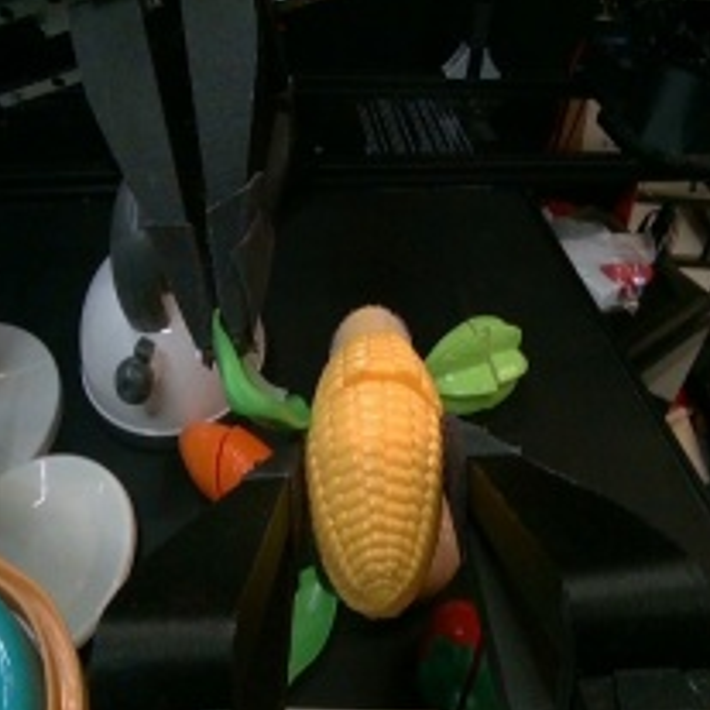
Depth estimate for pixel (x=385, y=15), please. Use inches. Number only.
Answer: 23.8
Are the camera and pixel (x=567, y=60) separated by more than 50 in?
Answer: no
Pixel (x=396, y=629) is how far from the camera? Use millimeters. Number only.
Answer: 269
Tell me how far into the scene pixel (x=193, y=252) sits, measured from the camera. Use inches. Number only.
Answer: 4.8
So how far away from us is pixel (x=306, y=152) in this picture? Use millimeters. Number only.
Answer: 531
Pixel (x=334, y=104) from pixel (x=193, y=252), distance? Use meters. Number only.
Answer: 0.504
